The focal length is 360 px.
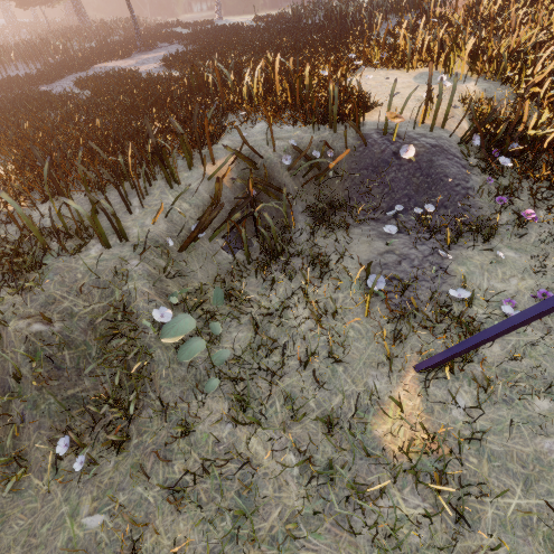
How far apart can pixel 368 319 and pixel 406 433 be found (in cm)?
156

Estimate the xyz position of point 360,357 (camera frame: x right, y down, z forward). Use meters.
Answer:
(1.07, 1.00, 4.61)

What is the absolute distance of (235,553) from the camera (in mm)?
3370

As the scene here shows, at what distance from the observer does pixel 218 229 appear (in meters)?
5.98

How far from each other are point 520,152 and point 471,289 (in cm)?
384

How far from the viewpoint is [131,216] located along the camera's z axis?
19.2 feet

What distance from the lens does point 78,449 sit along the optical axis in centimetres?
428

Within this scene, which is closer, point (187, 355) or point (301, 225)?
point (187, 355)

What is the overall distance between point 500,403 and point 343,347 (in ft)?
5.90

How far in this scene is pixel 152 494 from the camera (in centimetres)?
383

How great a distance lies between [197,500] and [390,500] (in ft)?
5.96

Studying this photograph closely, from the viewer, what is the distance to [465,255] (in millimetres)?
5698

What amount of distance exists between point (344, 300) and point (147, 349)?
2.77 m

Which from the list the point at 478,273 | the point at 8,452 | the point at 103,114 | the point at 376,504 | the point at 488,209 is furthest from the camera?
the point at 103,114

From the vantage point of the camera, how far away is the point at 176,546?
348cm

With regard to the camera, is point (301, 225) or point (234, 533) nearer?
point (234, 533)

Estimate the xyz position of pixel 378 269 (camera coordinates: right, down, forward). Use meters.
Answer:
(1.65, -0.15, 5.73)

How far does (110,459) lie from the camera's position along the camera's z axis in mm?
4185

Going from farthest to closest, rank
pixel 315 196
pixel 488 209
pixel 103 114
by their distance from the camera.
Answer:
pixel 103 114
pixel 315 196
pixel 488 209

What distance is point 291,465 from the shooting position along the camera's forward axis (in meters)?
3.82

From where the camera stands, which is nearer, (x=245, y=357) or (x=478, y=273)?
(x=245, y=357)

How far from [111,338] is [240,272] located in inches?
91.5

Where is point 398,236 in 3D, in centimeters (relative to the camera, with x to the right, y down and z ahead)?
(219, -74, 631)
